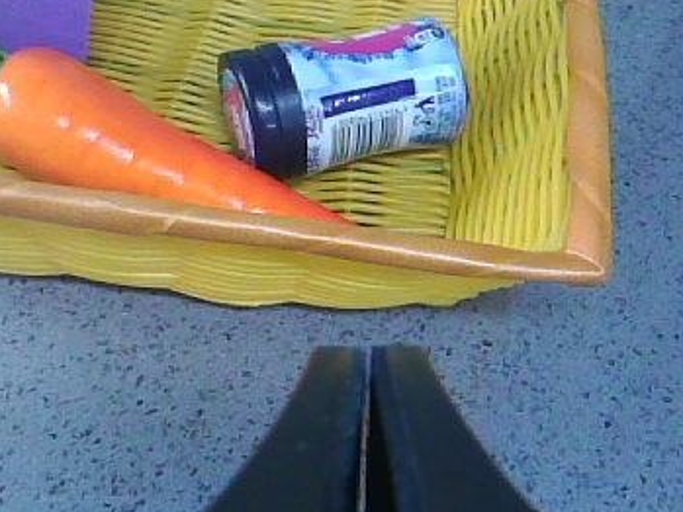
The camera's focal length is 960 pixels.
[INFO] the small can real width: 41mm
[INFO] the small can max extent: 82mm
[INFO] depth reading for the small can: 321mm
